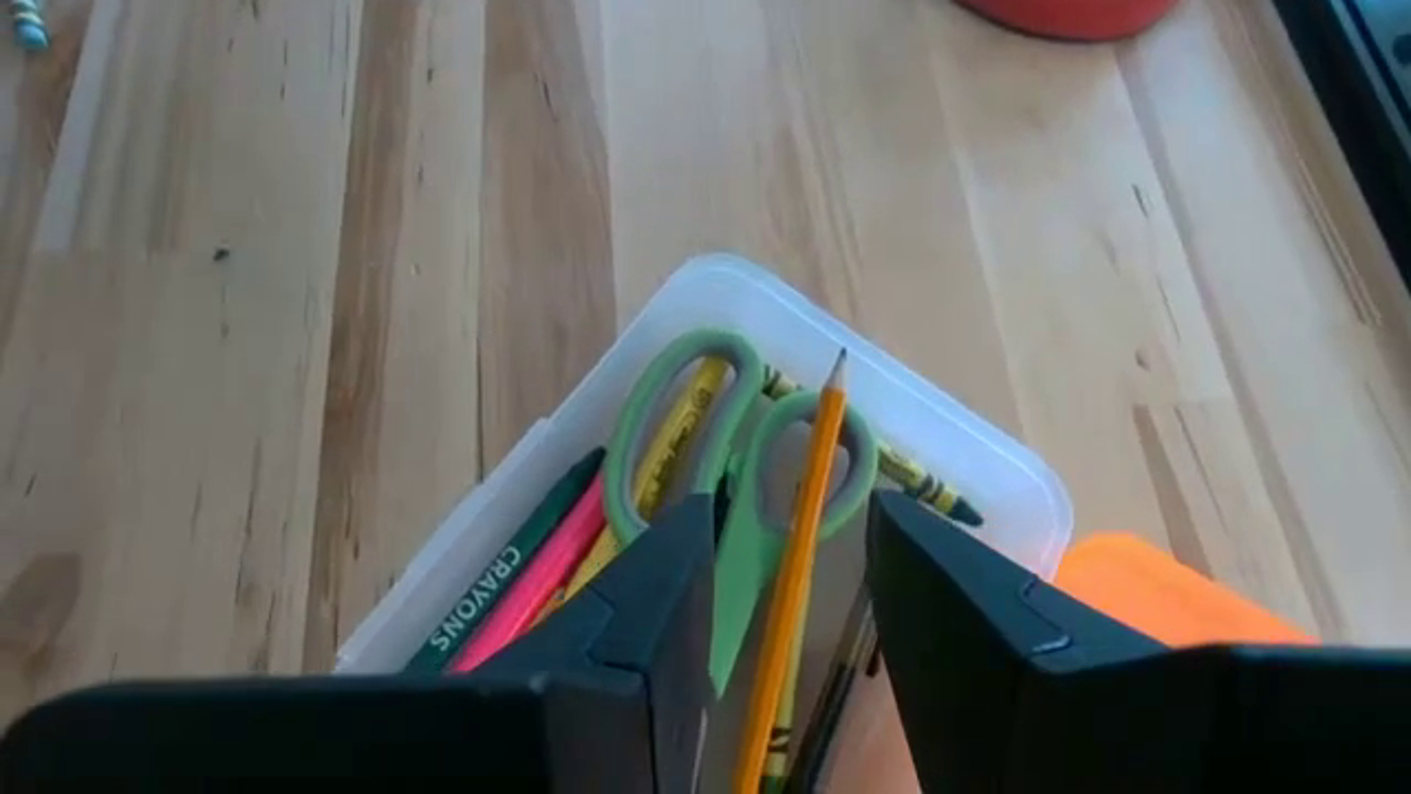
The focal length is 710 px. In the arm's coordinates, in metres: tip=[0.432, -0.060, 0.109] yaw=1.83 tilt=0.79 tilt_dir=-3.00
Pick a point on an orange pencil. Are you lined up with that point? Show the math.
Orange pencil: pixel (814, 488)
Going straight down, the gripper lands at: (714, 614)
Gap right in the image ≈ 0.025 m
Gap up in the image ≈ 0.032 m
Image right, in the arm's axes = (cos(yaw), sin(yaw)) = (cos(1.83), sin(1.83)) = (-0.256, 0.967)
Image up, in the arm's axes = (-sin(yaw), cos(yaw)) = (-0.967, -0.256)
Move = gap right × image right + gap up × image up = 0.025 × (-0.256, 0.967) + 0.032 × (-0.967, -0.256) = (-0.037, 0.016) m
Target = tip + move = (0.432, -0.060) + (-0.037, 0.016) = (0.395, -0.044) m
Distance to move = √((-0.037)² + 0.016²) = 0.040 m
Lined up (within 0.02 m)? 0.040 ≥ 0.02, so no
